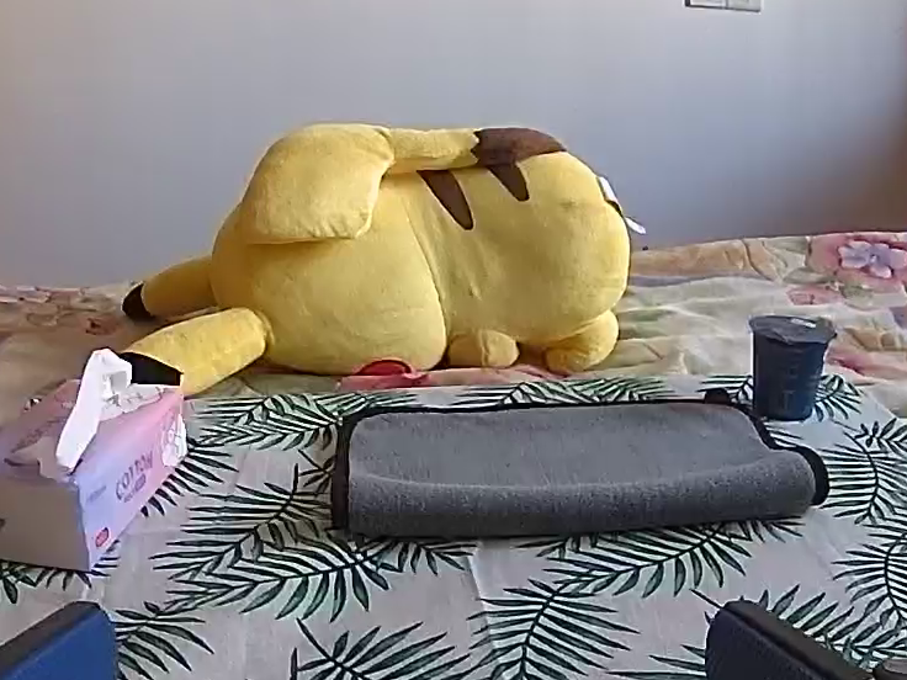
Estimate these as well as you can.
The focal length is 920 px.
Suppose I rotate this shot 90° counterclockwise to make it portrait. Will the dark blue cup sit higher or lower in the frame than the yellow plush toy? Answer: Higher.
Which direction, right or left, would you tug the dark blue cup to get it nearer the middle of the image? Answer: Left.
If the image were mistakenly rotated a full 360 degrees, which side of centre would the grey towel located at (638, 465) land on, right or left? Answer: Right.
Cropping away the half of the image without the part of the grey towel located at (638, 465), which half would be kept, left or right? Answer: Right.
